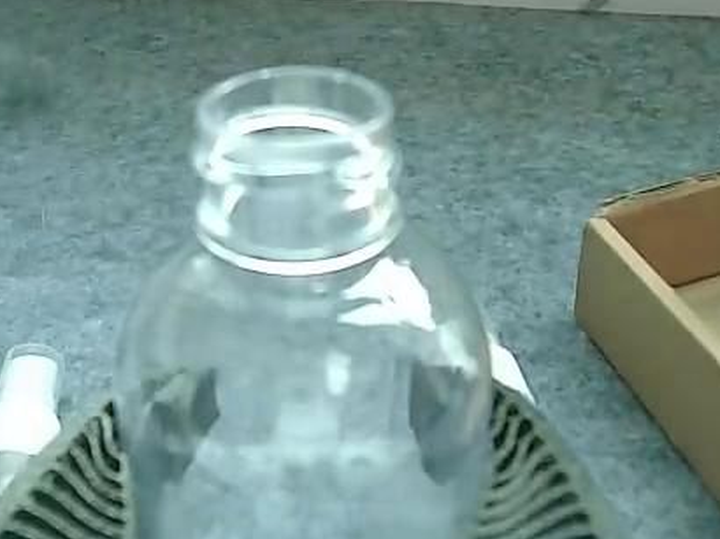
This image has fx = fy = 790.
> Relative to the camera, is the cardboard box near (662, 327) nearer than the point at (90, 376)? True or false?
True.
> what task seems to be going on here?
It looks like a clear, uncapped bottle is being picked up or moved.
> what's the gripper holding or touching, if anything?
looks like a clear bottle
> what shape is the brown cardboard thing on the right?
It's a boxy, straight-sided shape with an open top.
